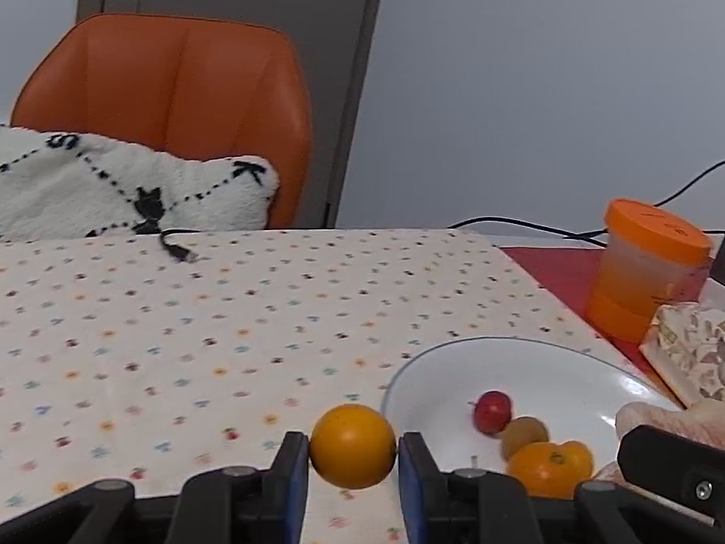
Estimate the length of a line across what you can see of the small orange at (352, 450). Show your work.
True span ≈ 2.4 cm
Endpoints: (352, 403), (352, 489)
Span in pixels = 489 − 403 = 86 px
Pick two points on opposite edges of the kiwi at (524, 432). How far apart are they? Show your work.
True span ≈ 2.6 cm
Endpoints: (501, 444), (544, 423)
Span in pixels = √((544 − 501)² + (444 − 423)²) = 48 px
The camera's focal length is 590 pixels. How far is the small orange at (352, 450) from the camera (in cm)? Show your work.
Distance from the camera = focal length × true span ÷ span in pixels = 590 × 2.4 ÷ 86 = 16.5 cm
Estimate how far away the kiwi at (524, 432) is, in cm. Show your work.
Distance from the camera = focal length × true span ÷ span in pixels = 590 × 2.6 ÷ 48 = 32.0 cm
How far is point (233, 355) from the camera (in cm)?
35.5
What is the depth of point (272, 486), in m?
0.110
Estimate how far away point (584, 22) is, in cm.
99.7
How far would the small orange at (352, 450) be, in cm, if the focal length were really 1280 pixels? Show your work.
Distance from the camera = focal length × true span ÷ span in pixels = 1280 × 2.4 ÷ 86 = 35.7 cm
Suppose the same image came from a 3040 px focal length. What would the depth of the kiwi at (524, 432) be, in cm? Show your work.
Distance from the camera = focal length × true span ÷ span in pixels = 3040 × 2.6 ÷ 48 = 164.7 cm
